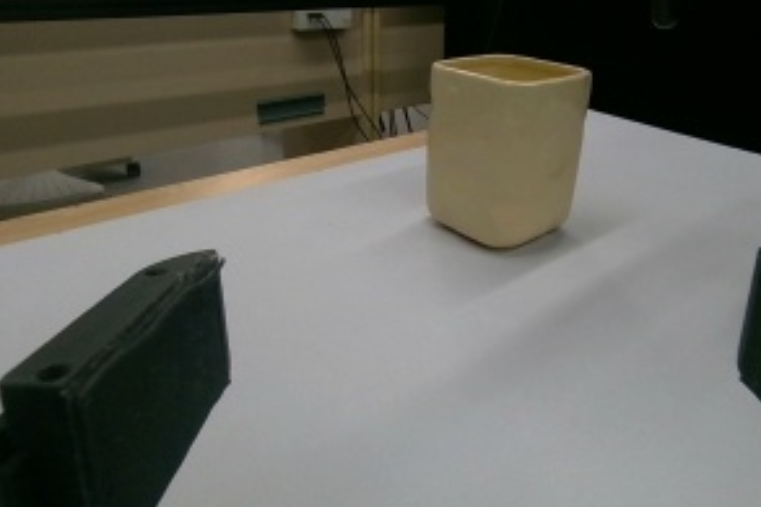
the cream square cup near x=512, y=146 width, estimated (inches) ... 3.9
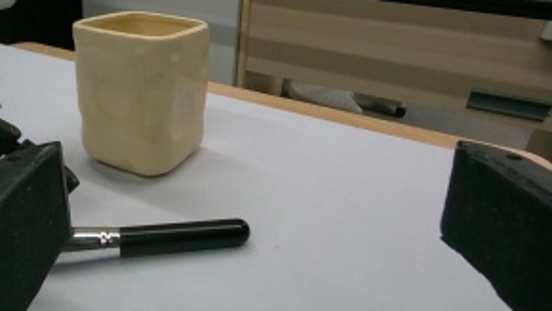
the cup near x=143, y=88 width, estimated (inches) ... 3.7
